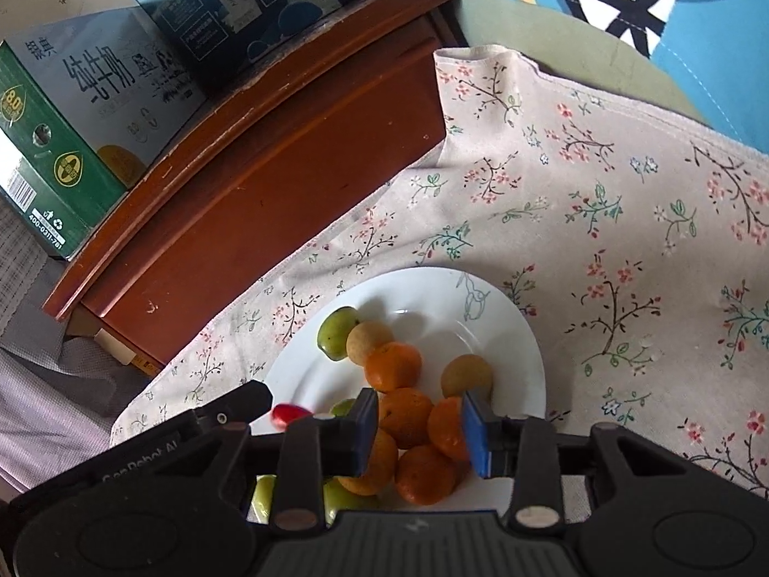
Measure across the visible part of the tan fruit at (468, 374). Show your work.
Actual size ≈ 2.7 cm
Opposite edges: (441, 377), (493, 372)
Size in pixels = √((493 - 441)² + (377 - 372)²) = 52 px
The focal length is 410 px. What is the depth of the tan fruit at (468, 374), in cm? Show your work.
Distance from the camera = focal length · actual size / size in pixels = 410 · 2.7 / 52 = 21.3 cm
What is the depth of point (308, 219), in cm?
36.7
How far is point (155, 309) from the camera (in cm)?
36.0
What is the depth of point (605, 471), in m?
0.07
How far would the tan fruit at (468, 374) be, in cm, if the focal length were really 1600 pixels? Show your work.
Distance from the camera = focal length · actual size / size in pixels = 1600 · 2.7 / 52 = 83.1 cm
